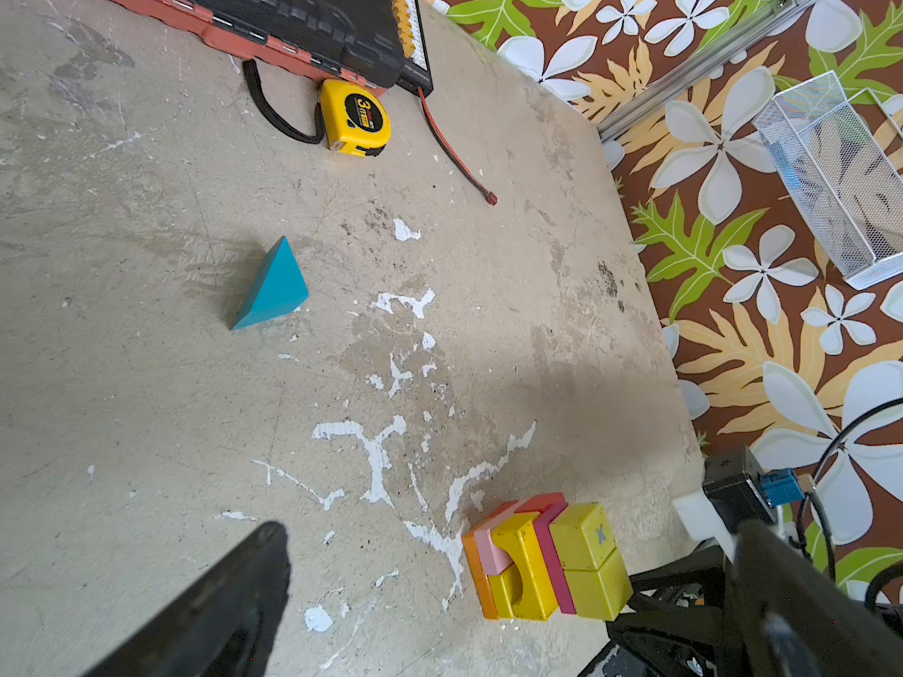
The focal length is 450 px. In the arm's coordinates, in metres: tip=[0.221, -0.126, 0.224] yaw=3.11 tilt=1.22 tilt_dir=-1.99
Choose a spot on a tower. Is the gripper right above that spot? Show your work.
Tower: at (540, 560)
Going straight down, the gripper lands at: (178, 593)
Gap right in the picture ~ 0.196 m
Gap up in the picture ~ 0.021 m
Picture right, in the arm's axes = (cos(yaw), sin(yaw)) = (cos(3.11), sin(3.11)) = (-1.000, 0.032)
Picture up, in the arm's axes = (-sin(yaw), cos(yaw)) = (-0.032, -1.000)
Move = gap right * picture right + gap up * picture up = 0.196 * (-1.000, 0.032) + 0.021 * (-0.032, -1.000) = (-0.197, -0.015) m
Target = tip + move = (0.221, -0.126) + (-0.197, -0.015) = (0.024, -0.141) m
Length of the move = sqrt((-0.197)**2 + (-0.015)**2) = 0.198 m
Lined up (within 0.02 m)? 0.198 >= 0.02, so no
